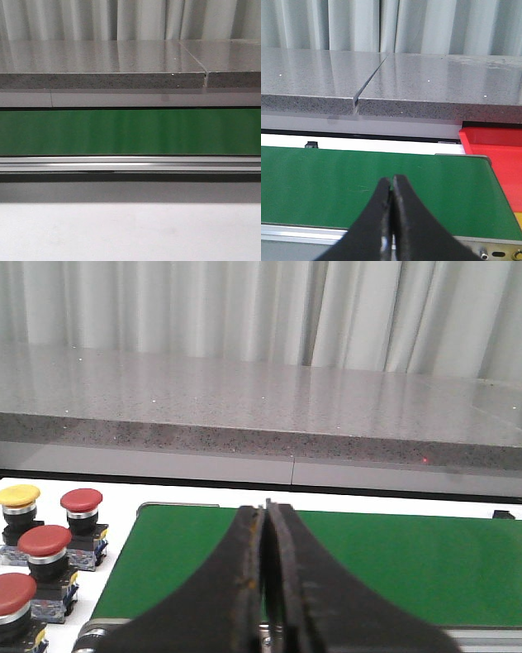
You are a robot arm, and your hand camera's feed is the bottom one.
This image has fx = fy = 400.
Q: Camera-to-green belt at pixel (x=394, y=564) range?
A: ~13.6 inches
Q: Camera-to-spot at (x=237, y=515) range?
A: ~4.4 inches
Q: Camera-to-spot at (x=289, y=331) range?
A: ~40.8 inches
